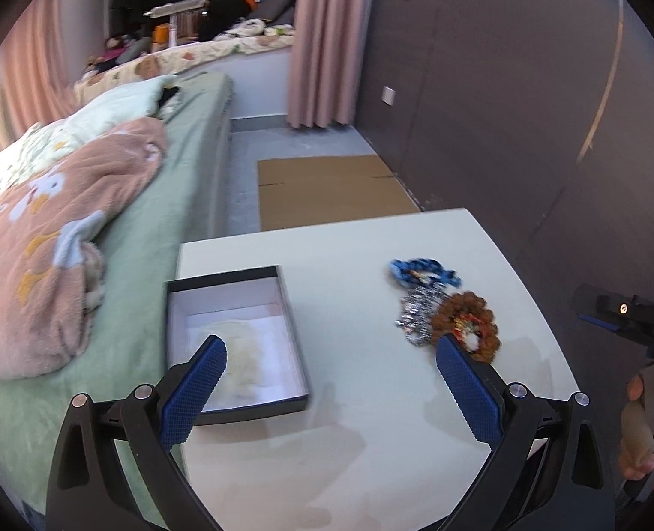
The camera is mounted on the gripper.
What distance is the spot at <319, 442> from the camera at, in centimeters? 18.6 centimeters.
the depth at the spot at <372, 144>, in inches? 57.7 inches.
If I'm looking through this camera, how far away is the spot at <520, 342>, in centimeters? 25.1 centimeters.
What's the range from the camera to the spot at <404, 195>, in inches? 46.9 inches.
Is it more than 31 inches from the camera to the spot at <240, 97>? Yes.
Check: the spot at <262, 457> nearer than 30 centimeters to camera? Yes.
